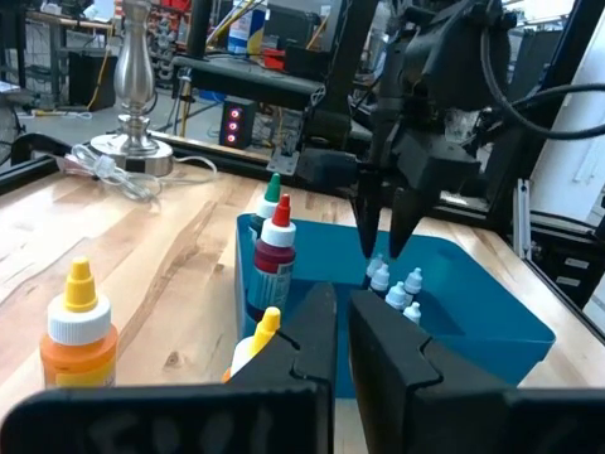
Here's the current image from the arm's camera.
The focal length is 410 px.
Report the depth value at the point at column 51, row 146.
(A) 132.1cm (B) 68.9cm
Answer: B
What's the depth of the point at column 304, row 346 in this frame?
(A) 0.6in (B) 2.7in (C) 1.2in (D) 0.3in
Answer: B
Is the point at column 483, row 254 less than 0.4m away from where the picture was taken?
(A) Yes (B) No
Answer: B
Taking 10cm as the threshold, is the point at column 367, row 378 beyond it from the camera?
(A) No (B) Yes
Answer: A
